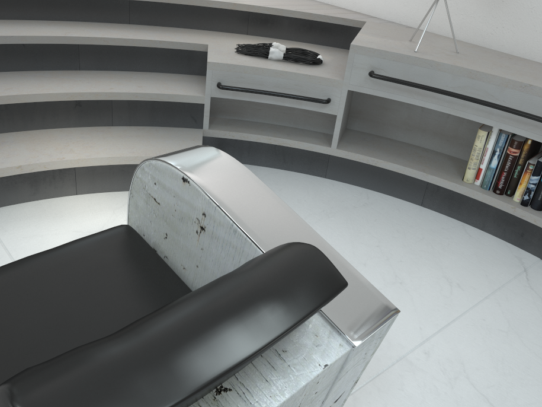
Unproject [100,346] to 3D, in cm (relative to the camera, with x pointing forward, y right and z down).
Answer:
(64, -21, 17)

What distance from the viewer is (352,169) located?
2661mm

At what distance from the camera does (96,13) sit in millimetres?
2904

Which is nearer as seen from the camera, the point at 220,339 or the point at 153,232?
the point at 220,339

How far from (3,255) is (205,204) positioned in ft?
3.65

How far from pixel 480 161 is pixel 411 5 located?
1.10 m

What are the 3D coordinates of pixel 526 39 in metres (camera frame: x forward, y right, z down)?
(2.55, 1.25, -0.80)

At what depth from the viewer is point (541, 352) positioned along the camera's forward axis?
1.77 meters

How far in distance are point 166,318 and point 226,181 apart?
52 cm

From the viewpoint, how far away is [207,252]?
118 cm

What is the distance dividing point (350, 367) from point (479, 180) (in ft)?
5.61

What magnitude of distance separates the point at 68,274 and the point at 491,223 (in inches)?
75.3

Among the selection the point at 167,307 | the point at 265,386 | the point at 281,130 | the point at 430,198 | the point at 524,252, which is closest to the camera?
the point at 167,307

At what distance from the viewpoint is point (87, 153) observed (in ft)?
7.43

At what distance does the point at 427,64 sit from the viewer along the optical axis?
7.58 feet

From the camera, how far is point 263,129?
275 centimetres

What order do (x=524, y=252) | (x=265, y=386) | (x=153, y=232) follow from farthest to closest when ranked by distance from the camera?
(x=524, y=252) > (x=153, y=232) > (x=265, y=386)

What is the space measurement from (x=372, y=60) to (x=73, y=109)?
140 cm

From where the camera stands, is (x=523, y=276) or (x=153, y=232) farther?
(x=523, y=276)

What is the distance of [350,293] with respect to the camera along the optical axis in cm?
103

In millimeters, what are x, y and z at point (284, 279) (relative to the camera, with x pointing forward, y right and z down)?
(789, 19, 114)

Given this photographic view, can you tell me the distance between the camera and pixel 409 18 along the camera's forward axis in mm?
3002

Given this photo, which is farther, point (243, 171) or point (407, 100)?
point (407, 100)
